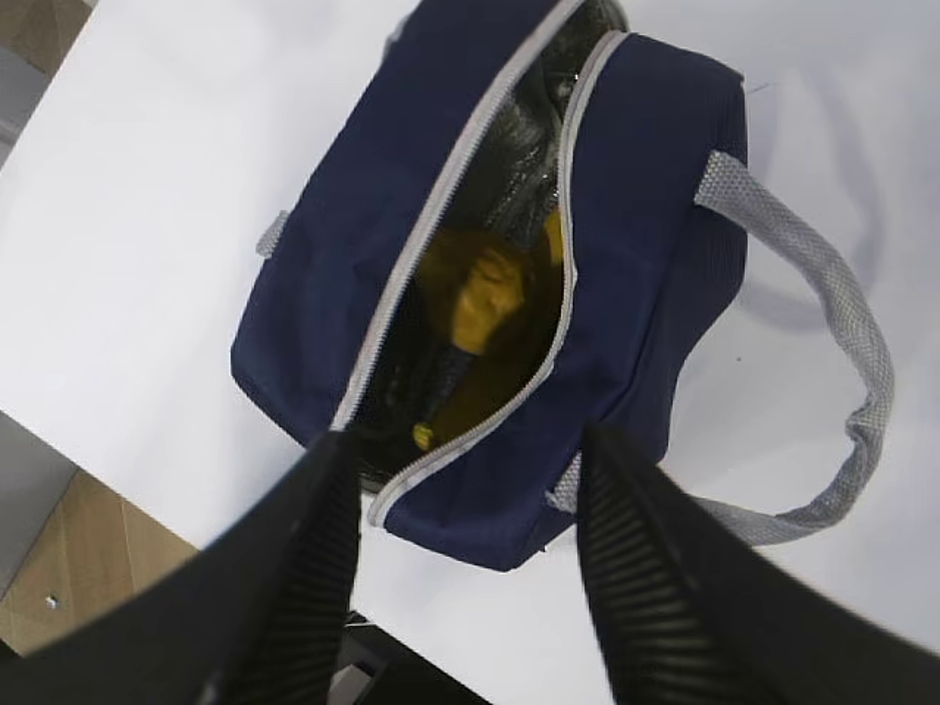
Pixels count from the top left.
<question>How far must you still advance to be level with the bag at x=646, y=221 (mm)? Tell me briefly.</question>
<answer>131 mm in the pointing direction.</answer>
